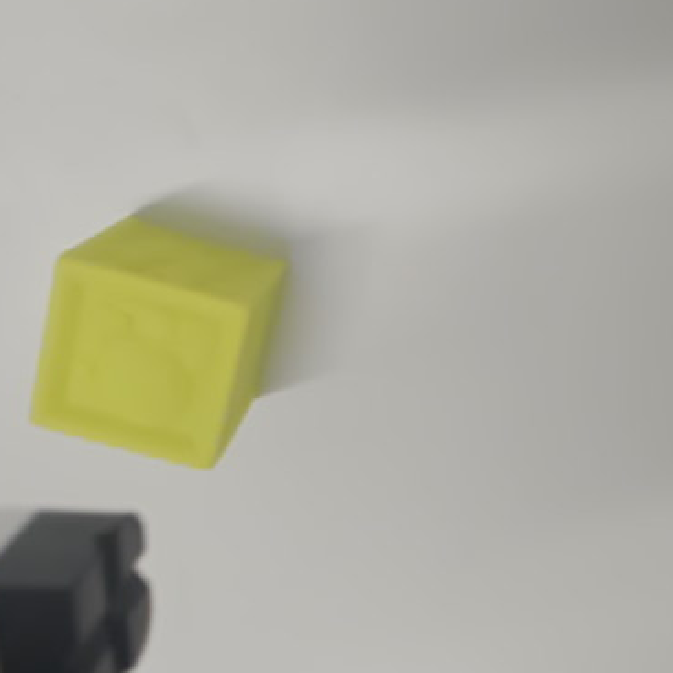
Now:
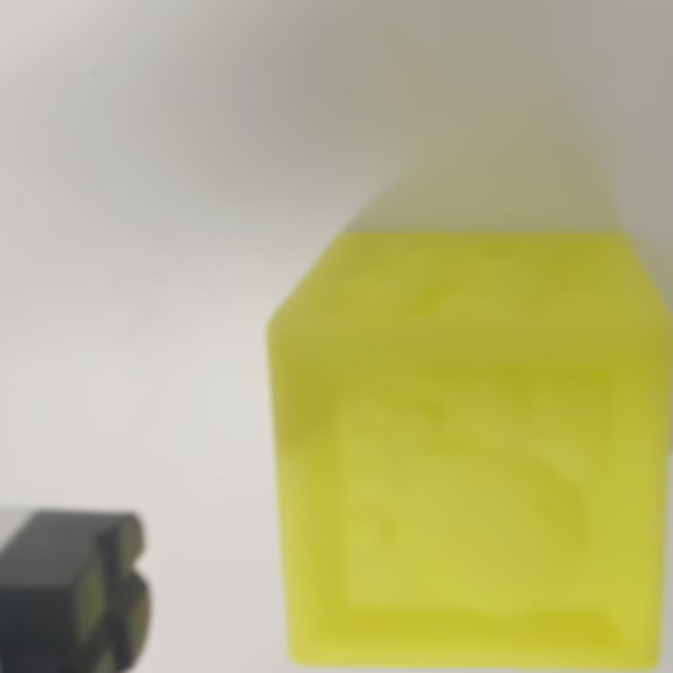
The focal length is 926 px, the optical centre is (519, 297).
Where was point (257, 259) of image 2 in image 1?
[77, 218]
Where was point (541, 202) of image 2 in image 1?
[245, 231]
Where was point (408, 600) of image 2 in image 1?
[95, 407]
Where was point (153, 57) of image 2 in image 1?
[47, 96]
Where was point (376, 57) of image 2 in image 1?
[171, 131]
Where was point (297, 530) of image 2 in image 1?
[48, 360]
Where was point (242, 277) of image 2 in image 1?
[66, 225]
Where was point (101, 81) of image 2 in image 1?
[14, 100]
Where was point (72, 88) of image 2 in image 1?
out of view
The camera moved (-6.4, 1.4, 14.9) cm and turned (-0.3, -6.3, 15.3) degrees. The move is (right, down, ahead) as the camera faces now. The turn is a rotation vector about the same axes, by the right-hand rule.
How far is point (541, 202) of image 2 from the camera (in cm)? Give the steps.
Same point in image 1: (245, 231)
Lens distortion: small
Corrected for the turn = (245, 231) rotated by (0.3, 6.3, -15.3) degrees = (343, 287)
Disparity in x = 343 - 541 = -198 px
Pixels from centre = 343 - 519 = -176 px
Depth = (focal length * move right - pixels from centre * move ahead) / disparity = (926 * (-6.4) - (-176) * 14.9) / (-198) = (-5926.4 - (-2622.4)) / (-198) = -3304 / (-198) = 16.7 cm
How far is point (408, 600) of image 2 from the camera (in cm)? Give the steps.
Same point in image 1: (95, 407)
Lens distortion: small
Corrected for the turn = (95, 407) rotated by (0.3, 6.3, -15.3) degrees = (253, 488)
Disparity in x = 253 - 408 = -155 px
Pixels from centre = 253 - 519 = -266 px
Depth = (focal length * move right - pixels from centre * move ahead) / disparity = (926 * (-6.4) - (-266) * 14.9) / (-155) = (-5926.4 - (-3963.4)) / (-155) = -1963 / (-155) = 12.7 cm
